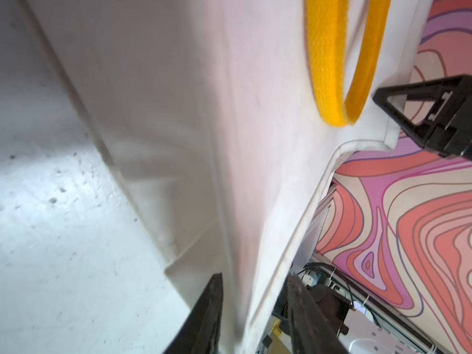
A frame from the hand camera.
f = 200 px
Aligning the TCP with the yellow handle located at (330, 105) requires a shift to the right.
To line the gripper up with the yellow handle located at (330, 105) in its own frame, it must move 70 millimeters up.
For the fingertips to be even with the yellow handle located at (330, 105), the arm must advance 54 millimeters.
